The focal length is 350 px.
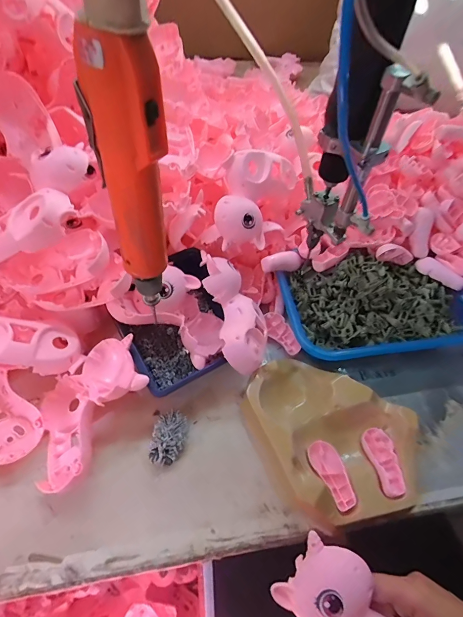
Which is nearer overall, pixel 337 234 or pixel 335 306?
pixel 337 234

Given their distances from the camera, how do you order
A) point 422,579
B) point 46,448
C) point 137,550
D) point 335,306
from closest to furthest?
point 422,579 < point 137,550 < point 46,448 < point 335,306

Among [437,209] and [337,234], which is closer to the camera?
[337,234]

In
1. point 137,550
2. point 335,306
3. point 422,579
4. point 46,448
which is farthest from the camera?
point 335,306

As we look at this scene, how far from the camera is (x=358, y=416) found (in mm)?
391

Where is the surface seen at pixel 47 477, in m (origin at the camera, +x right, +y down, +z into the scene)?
(-0.191, 0.176, 0.369)

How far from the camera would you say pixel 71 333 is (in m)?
0.403

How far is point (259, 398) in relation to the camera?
38.4 cm

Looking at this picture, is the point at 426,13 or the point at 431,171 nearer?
the point at 431,171

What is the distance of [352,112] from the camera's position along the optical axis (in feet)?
0.820

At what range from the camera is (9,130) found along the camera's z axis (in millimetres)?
435

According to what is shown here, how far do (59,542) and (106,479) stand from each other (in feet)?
0.212

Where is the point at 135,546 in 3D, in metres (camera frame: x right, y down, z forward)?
(-0.093, 0.231, 0.344)

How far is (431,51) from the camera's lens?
697 millimetres

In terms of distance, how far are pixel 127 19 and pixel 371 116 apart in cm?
16.9

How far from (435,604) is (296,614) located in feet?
0.356

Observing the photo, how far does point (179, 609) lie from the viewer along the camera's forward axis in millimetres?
779

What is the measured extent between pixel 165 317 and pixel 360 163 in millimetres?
271

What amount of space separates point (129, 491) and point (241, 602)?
0.753 feet

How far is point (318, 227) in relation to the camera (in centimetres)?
34.6

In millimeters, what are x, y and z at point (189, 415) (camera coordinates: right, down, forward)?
(-51, 128, 424)

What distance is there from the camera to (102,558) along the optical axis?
0.335 metres

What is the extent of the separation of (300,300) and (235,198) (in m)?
0.159
